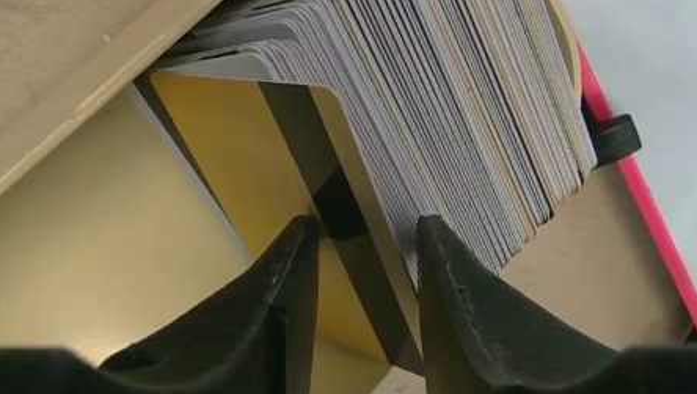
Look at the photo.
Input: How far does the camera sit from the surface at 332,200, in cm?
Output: Roughly 14.7cm
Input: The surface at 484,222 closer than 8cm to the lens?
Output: No
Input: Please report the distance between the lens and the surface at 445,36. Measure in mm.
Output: Roughly 139mm
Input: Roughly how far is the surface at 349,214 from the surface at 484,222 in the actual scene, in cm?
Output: Roughly 3.1cm
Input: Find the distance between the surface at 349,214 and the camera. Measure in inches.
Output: Roughly 5.7in
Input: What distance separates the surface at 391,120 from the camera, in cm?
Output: Roughly 13.5cm
